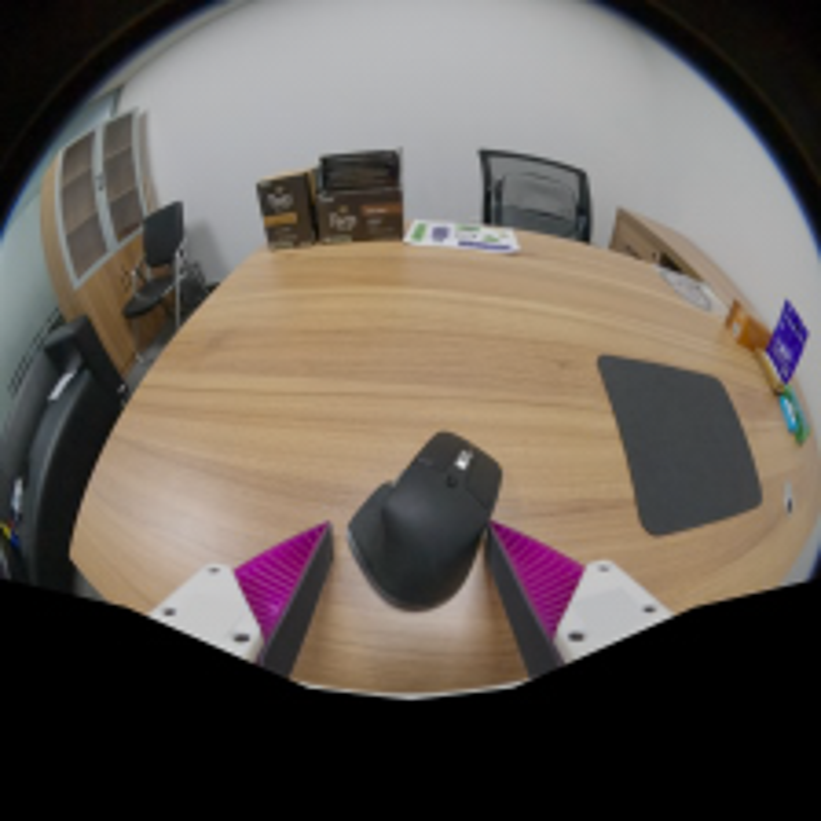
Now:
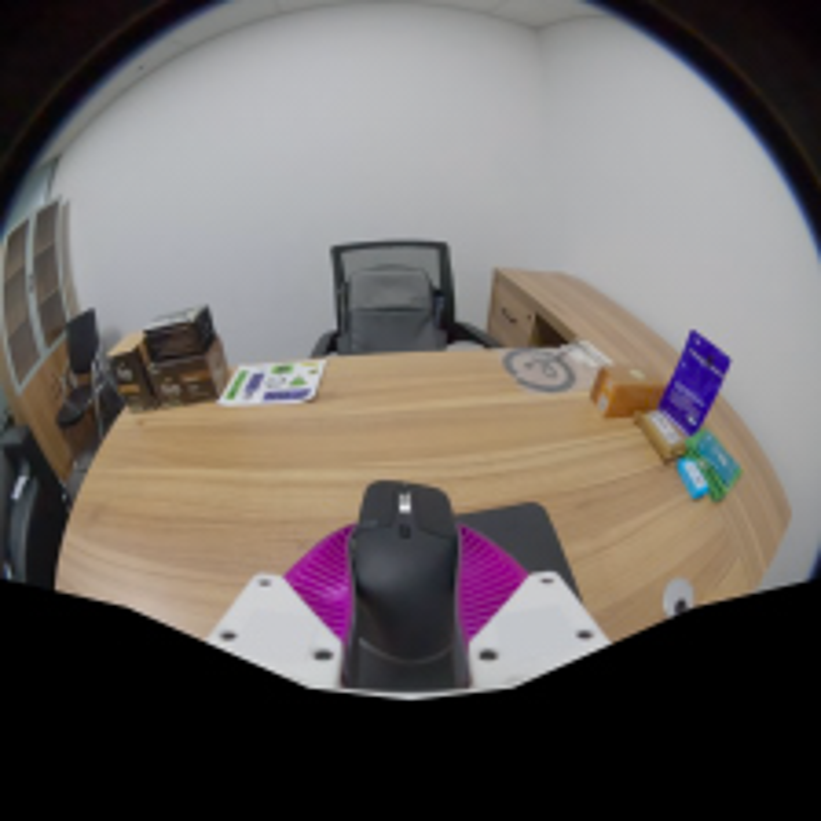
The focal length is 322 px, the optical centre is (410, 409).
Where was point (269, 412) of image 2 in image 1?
[470, 255]
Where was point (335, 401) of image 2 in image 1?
[537, 259]
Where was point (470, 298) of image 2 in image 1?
hidden
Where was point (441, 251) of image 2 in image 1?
[581, 177]
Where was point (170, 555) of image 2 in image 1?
[373, 367]
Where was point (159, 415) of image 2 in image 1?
[319, 249]
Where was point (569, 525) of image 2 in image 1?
[736, 404]
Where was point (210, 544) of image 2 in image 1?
[442, 354]
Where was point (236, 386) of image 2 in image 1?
[419, 233]
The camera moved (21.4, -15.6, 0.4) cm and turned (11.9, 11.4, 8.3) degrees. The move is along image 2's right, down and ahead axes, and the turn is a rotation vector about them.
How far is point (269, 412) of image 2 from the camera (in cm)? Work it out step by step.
Match in image 1: (470, 255)
Lens distortion: too large to triangulate
Depth: about 51.5 cm
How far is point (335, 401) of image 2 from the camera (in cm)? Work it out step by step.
Match in image 1: (537, 259)
Lens distortion: too large to triangulate
Depth: about 54.3 cm
